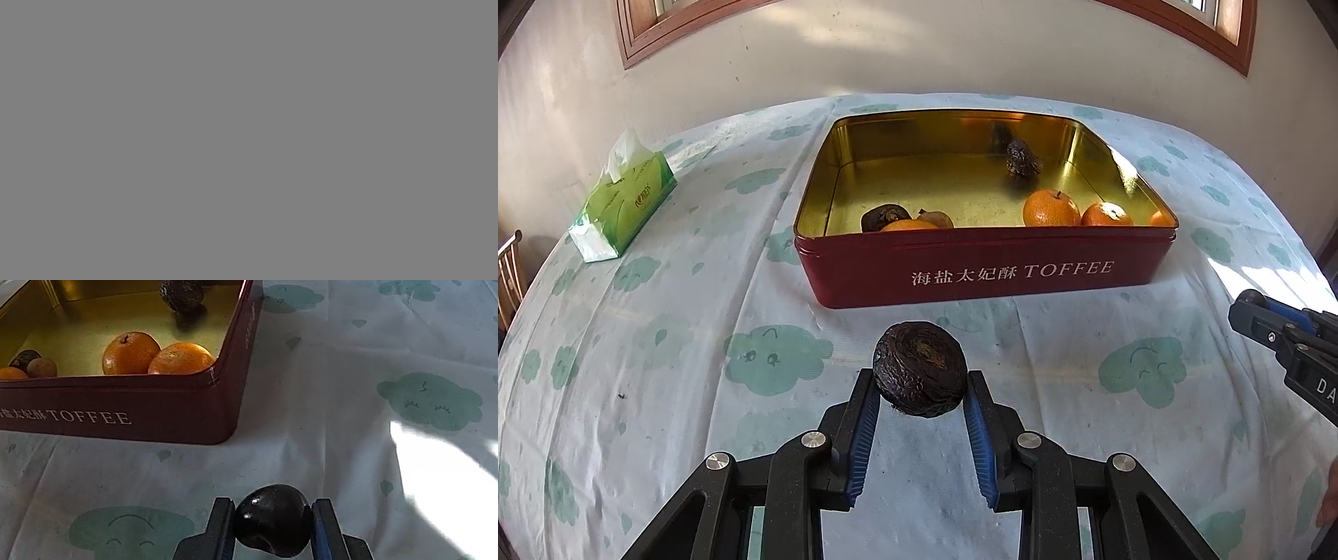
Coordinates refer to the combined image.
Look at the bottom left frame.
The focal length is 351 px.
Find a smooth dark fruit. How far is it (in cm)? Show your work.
Location: (274, 526)
Opposite edges: (264, 552), (285, 484)
Apparent size = √((285 - 264)² + (552 - 484)²) = 71 px
Physical size ≈ 2.4 cm
Depth = focal length · physical size / apparent size = 351 · 2.4 / 71 = 11.9 cm
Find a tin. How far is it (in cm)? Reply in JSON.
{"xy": [115, 421], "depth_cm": 18.5}
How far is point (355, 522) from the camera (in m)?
0.159
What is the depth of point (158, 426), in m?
0.185
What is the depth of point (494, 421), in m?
0.193
